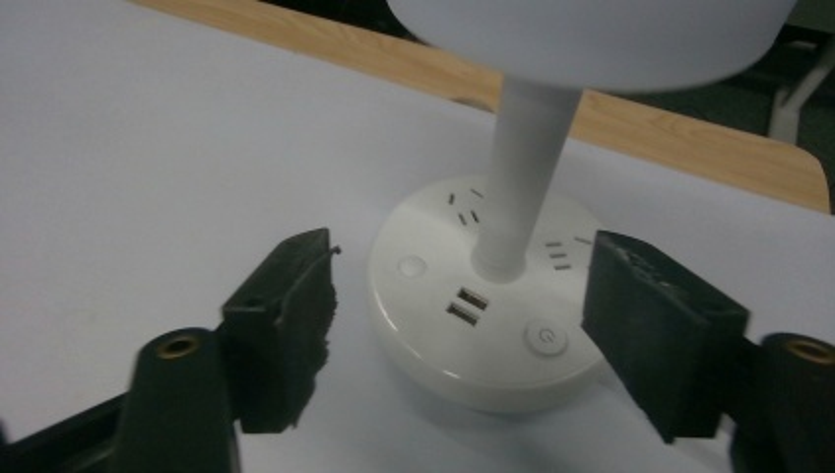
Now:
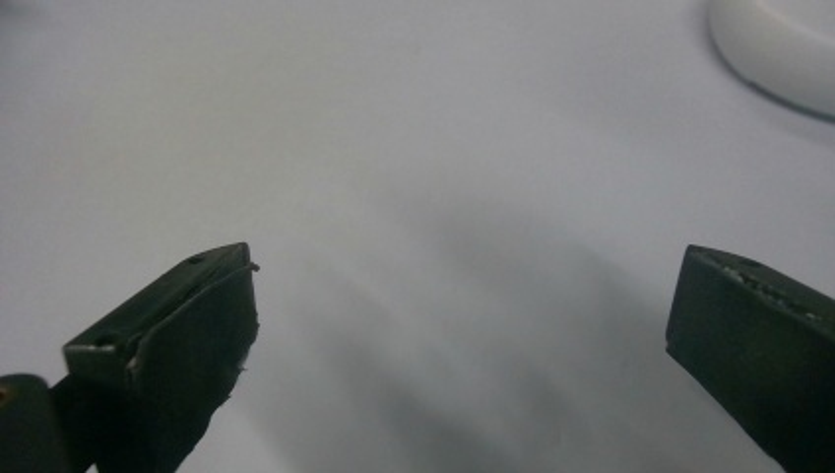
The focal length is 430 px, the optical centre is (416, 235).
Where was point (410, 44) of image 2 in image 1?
[89, 306]
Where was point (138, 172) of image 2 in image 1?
out of view
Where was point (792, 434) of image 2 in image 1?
on the gripper
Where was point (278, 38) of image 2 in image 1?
out of view
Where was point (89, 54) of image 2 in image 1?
out of view
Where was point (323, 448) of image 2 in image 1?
out of view
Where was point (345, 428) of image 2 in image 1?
out of view
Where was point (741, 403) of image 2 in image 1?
on the gripper
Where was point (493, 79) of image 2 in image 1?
hidden
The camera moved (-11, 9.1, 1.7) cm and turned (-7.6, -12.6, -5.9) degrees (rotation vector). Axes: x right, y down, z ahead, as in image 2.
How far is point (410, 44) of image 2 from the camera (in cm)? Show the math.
Same point in image 1: (89, 306)
Lens distortion: small
Without the rotation = (89, 306) rotated by (7.6, 12.6, 5.9) degrees = (218, 218)
Parallax in x = 218 − 410 = -192 px
Pixels from centre = 218 − 416 = -198 px
Depth = (focal length × move right − pixels from centre × move ahead) ÷ parallax = (430 × (-11) − (-198) × 1.7) ÷ (-192) = (-4730 − (-336.6)) ÷ (-192) = -4393.4 ÷ (-192) = 22.9 cm
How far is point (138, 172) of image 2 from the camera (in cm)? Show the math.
Same point in image 1: out of view, so can't triangulate
Depth by eye ≈ 19.9 cm
